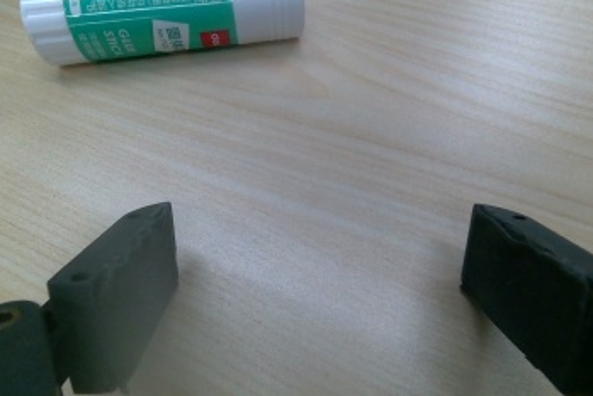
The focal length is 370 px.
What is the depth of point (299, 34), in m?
0.14
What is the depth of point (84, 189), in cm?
11.7
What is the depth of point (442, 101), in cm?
13.4
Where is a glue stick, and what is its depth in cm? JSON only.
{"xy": [162, 28], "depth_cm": 13.0}
